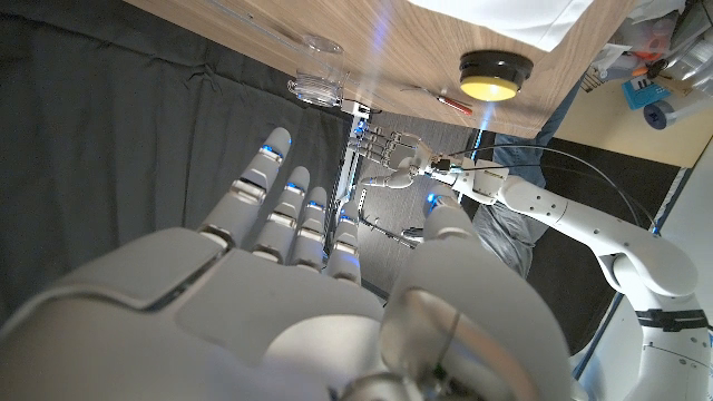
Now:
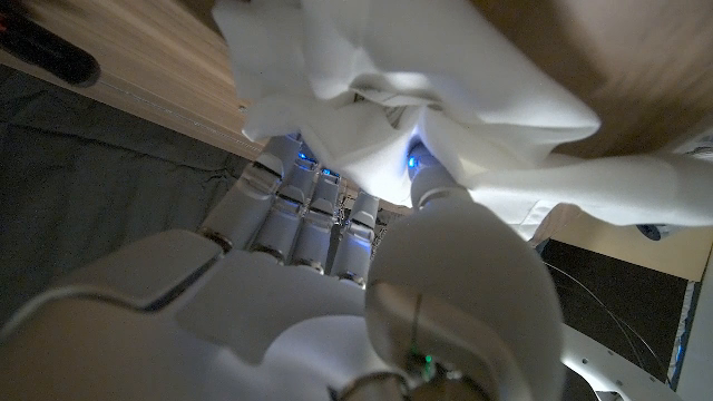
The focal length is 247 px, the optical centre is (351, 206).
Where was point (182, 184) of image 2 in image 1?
[162, 82]
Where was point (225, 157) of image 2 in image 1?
[204, 48]
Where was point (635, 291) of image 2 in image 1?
[627, 182]
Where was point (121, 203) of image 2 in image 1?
[101, 104]
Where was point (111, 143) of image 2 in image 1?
[66, 26]
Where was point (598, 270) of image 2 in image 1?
[596, 165]
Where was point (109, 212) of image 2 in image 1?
[91, 115]
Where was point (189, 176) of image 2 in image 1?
[168, 72]
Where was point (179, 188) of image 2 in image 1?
[161, 88]
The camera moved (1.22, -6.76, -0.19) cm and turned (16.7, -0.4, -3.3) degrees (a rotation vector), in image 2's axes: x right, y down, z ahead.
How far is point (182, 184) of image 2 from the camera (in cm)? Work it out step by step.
In image 1: (162, 82)
Lens distortion: small, but non-square pixels can throw off triangulation
Estimated depth ≈ 69.5 cm
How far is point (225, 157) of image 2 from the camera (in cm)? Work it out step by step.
In image 1: (204, 48)
Lens distortion: small, but non-square pixels can throw off triangulation
Estimated depth ≈ 75.9 cm
